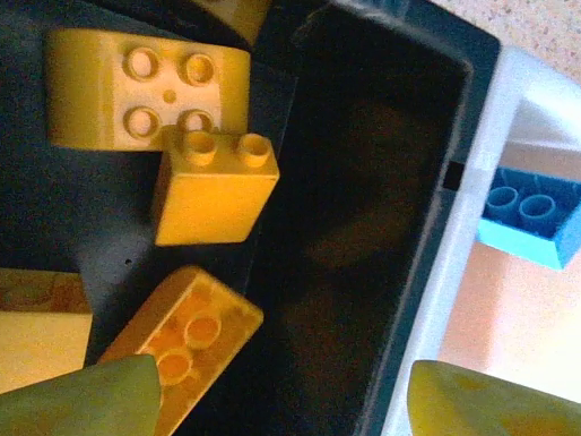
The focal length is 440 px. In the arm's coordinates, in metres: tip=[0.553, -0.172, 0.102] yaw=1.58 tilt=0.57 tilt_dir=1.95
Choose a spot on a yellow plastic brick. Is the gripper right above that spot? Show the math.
Yellow plastic brick: pixel (192, 324)
Where the gripper would land: (187, 279)
Error right in the picture ≈ 0.001 m
Error up in the picture ≈ -0.016 m
Picture right, in the arm's axes = (cos(yaw), sin(yaw)) = (cos(1.58), sin(1.58)) = (-0.009, 1.000)
Picture up, in the arm's axes = (-sin(yaw), cos(yaw)) = (-1.000, -0.009)
Move = error right × picture right + error up × picture up = 0.001 × (-0.009, 1.000) + (-0.016) × (-1.000, -0.009) = (0.016, 0.001) m
Goal = tip + move = (0.553, -0.172) + (0.016, 0.001) = (0.569, -0.171) m
Length of the move = √(0.016² + 0.001²) = 0.016 m
Lined up (within 0.02 m)? 0.016 < 0.02, so yes
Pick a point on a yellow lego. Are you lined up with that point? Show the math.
Yellow lego: pixel (22, 322)
Where the gripper would land: (187, 279)
Error right in the picture ≈ -0.048 m
Error up in the picture ≈ 0.002 m
Picture right, in the arm's axes = (cos(yaw), sin(yaw)) = (cos(1.58), sin(1.58)) = (-0.009, 1.000)
Picture up, in the arm's axes = (-sin(yaw), cos(yaw)) = (-1.000, -0.009)
Move = error right × picture right + error up × picture up = -0.048 × (-0.009, 1.000) + 0.002 × (-1.000, -0.009) = (-0.002, -0.048) m
Goal = tip + move = (0.553, -0.172) + (-0.002, -0.048) = (0.551, -0.220) m
Length of the move = √((-0.002)² + (-0.048)²) = 0.048 m
Lined up (within 0.02 m)? 0.048 ≥ 0.02, so no
